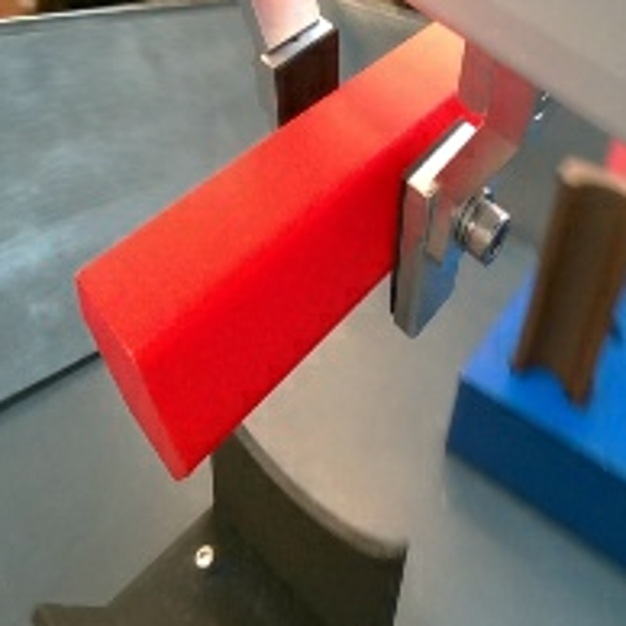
Could you figure out which of pixel [482, 611] and pixel [440, 369] is farther away?
pixel [440, 369]
Which is farther from the spot the photo was taken from, pixel [208, 475] or pixel [121, 314]?
pixel [208, 475]
How far from pixel [543, 227] is pixel [208, 475]? A rough figure will do.
about 416 mm
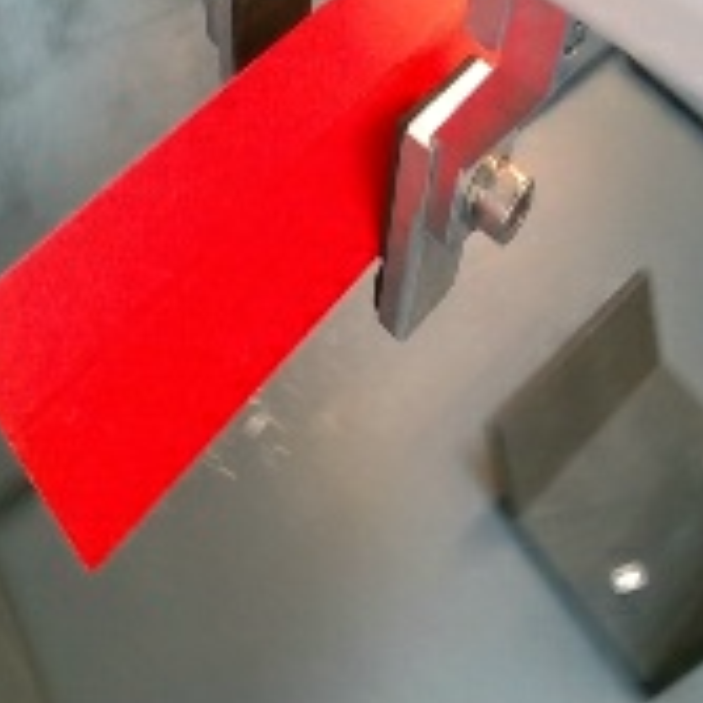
How far from pixel [608, 376] is pixel [292, 486]? A rough figure will do.
about 165 mm
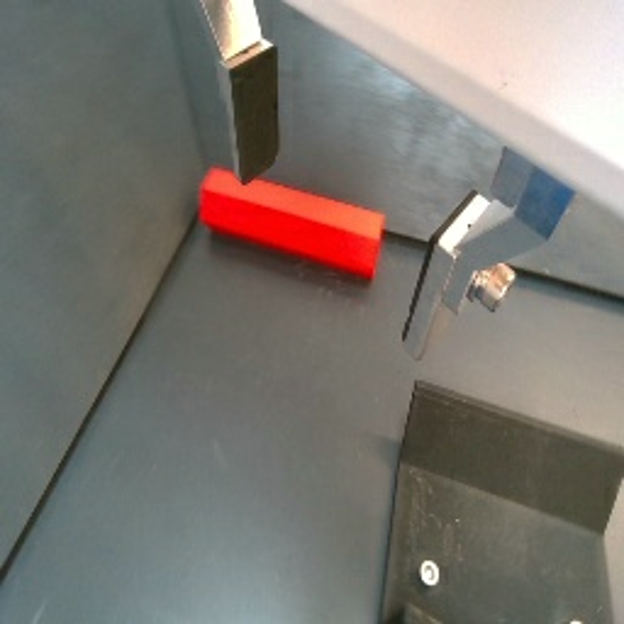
How far from pixel [405, 54] is pixel [583, 598]? A rough figure will do.
about 242 mm
